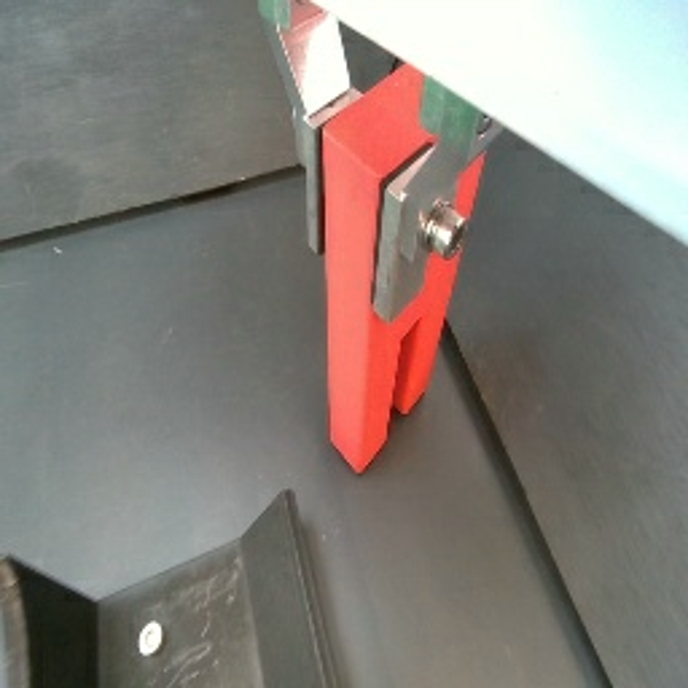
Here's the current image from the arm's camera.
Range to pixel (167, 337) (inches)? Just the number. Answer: 10.9
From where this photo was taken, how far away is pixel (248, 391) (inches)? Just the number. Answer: 10.3
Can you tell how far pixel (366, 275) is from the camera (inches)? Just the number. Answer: 5.7
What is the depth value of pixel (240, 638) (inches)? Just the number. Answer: 7.7
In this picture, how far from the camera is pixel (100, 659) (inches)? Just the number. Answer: 7.5
